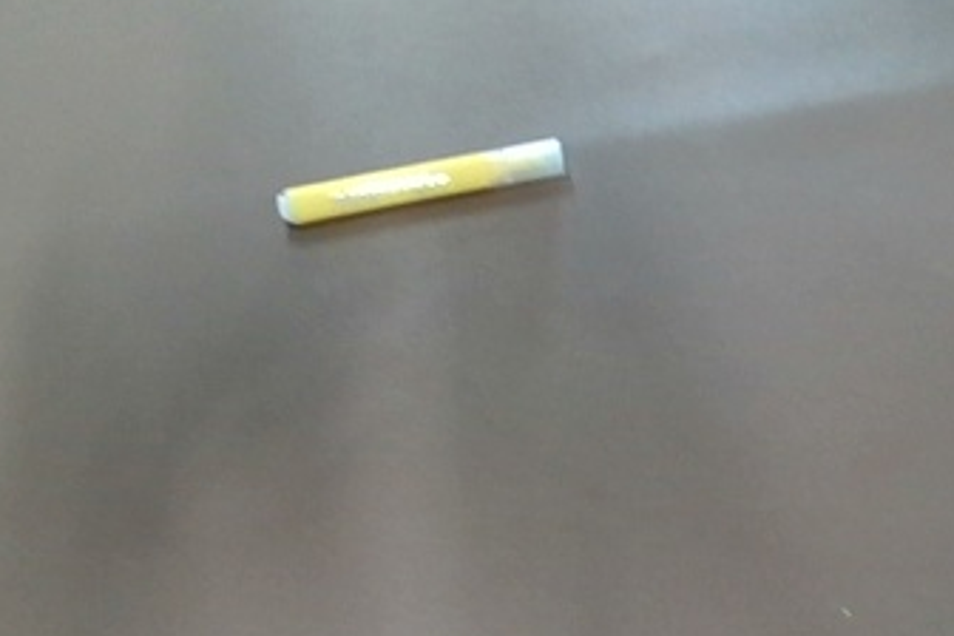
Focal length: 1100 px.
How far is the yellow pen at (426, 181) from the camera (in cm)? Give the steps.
True span ≈ 13.3 cm
Edges: (281, 209), (562, 155)
Span in the image = √((562 − 281)² + (209 − 155)²) = 286 px
Depth = focal length × true span ÷ span in the image = 1100 × 13.3 ÷ 286 = 51.2 cm
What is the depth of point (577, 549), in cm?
39.8
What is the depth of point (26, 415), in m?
0.47
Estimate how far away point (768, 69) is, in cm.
54.1
